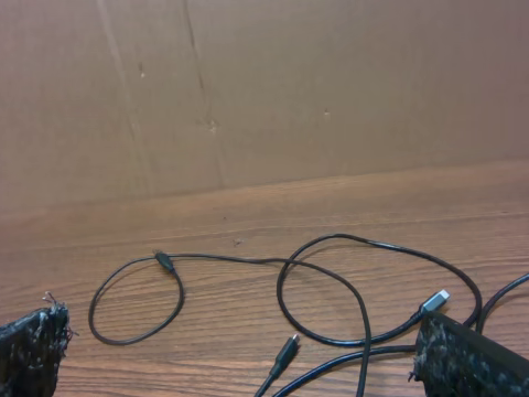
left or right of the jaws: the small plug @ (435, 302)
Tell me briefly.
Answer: Right, as far as I can tell.
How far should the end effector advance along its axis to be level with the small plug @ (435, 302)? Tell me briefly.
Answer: Still 0.171 m.
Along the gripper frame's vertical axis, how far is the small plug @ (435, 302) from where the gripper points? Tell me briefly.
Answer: Move the gripper 0.139 m down.
